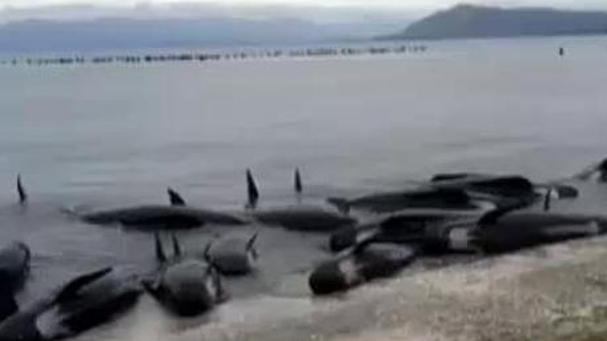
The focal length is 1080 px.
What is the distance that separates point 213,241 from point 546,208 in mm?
3777

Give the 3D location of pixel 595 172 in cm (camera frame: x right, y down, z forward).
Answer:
(411, 3, 1506)

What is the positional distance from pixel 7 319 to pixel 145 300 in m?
1.45

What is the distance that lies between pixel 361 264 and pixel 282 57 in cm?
295

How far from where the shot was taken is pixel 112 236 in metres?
9.56

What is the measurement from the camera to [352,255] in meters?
10.1

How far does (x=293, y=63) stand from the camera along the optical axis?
910 centimetres

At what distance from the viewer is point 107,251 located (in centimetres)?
996

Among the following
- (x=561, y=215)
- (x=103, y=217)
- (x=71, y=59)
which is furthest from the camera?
(x=561, y=215)

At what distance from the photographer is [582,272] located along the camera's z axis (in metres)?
9.34

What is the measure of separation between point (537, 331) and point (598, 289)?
4.59 feet

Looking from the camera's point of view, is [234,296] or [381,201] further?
[381,201]

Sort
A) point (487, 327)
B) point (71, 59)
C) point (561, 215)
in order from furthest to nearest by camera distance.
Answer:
point (561, 215) → point (487, 327) → point (71, 59)

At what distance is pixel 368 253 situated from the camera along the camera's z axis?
1023cm

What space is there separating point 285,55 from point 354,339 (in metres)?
2.03

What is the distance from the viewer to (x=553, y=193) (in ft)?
43.2

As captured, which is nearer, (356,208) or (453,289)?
(453,289)

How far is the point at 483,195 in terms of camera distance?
12760 mm

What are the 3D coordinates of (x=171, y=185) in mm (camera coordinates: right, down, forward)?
(-1129, 132, 9283)

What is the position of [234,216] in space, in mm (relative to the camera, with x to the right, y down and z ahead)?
(-791, 532, 12537)

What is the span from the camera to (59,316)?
26.3ft

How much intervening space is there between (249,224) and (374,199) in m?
1.68

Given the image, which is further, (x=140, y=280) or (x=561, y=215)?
(x=561, y=215)
